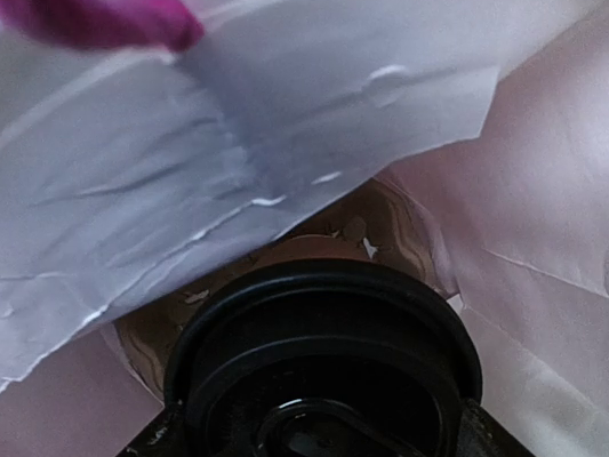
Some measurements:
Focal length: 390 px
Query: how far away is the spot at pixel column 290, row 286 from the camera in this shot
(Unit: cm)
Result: Around 9 centimeters.
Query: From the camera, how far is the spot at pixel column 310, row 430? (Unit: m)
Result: It's about 0.08 meters away.
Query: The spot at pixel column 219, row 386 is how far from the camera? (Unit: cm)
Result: 8 centimeters.
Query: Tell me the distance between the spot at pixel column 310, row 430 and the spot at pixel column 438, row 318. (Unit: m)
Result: Just about 0.04 meters.
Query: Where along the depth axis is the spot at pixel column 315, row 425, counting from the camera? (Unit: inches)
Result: It's about 3 inches away.
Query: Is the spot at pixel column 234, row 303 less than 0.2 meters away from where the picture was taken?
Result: Yes
